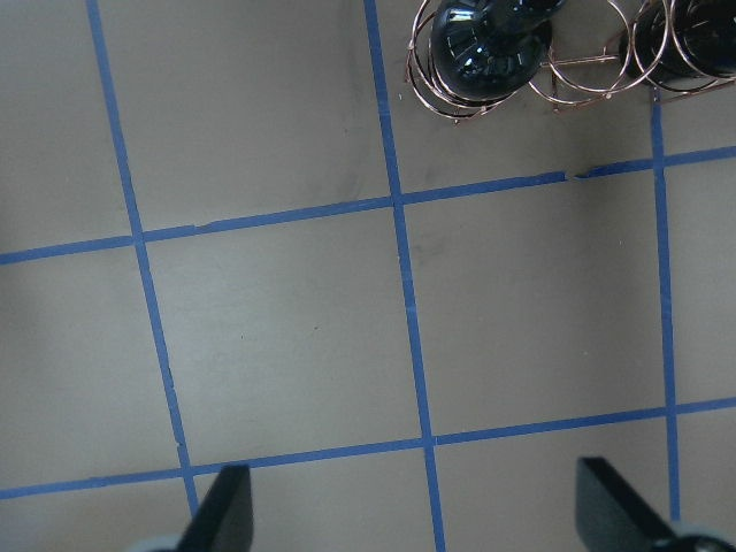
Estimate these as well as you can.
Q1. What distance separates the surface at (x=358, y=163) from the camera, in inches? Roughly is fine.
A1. 19

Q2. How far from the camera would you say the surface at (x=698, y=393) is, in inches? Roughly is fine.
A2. 20

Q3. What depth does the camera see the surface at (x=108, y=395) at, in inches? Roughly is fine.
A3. 21

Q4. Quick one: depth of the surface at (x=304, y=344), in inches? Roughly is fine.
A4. 20

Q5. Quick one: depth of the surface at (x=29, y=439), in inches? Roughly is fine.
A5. 21

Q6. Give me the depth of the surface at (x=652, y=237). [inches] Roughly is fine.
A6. 19

